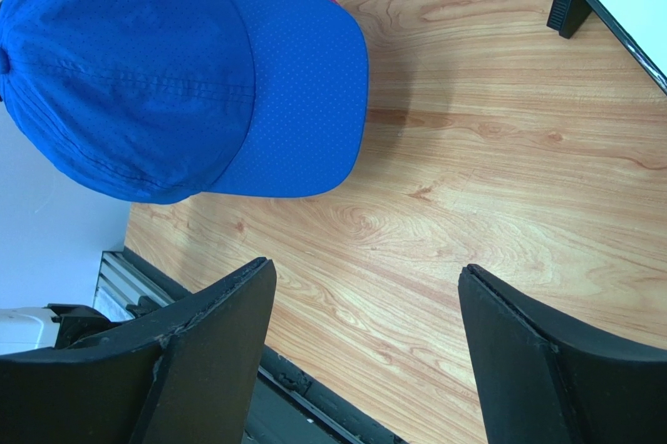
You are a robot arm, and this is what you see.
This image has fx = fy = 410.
> If I drag the blue hat straight away from the blue brim, which way does it move in the image, right or left?
left
> On which side should I place a label so it stays clear of the blue hat, left or right?
right
